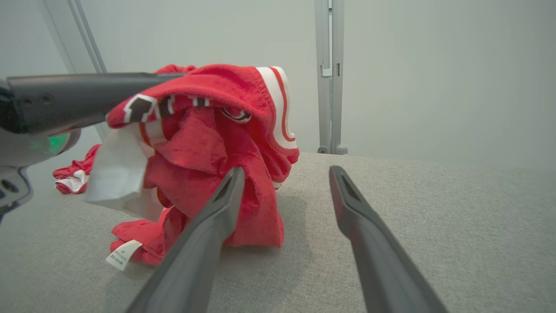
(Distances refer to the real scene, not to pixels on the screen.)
As the crow flies, point (85, 109) to point (486, 179) is 17.9 in.
In camera coordinates, point (337, 43) has a depth of 23.6 in.
In camera coordinates, point (443, 149) has a depth of 24.3 in.
The direct distance between point (337, 43) and point (456, 295) works out to 23.9 in.
The distance of point (144, 78) from point (262, 113) is about 2.6 in.
Subtracting the depth of point (85, 109) from that of point (456, 295) gives 2.9 in.
In the depth comparison of point (486, 179) and point (262, 113), the closer one is point (262, 113).
The depth of point (144, 78) is 4.4 in.
